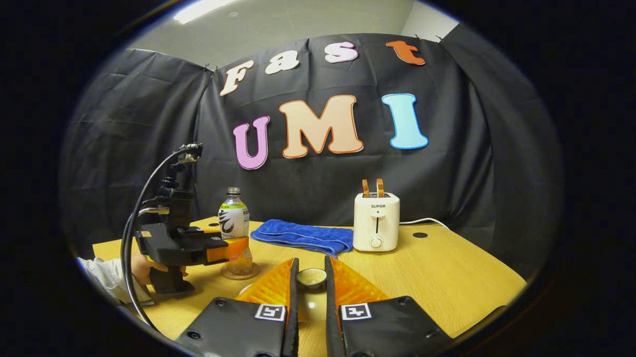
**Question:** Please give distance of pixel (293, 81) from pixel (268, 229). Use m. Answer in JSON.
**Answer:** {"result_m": 0.933}

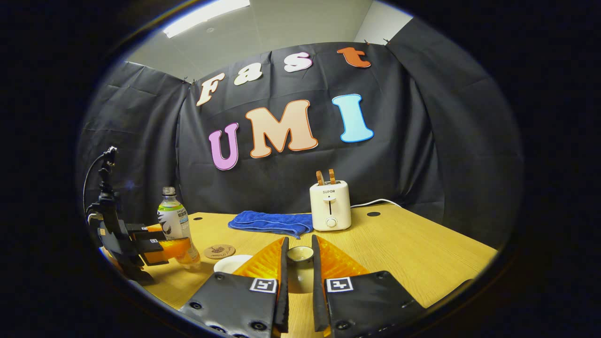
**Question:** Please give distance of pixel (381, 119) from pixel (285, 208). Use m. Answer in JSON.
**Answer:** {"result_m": 0.757}

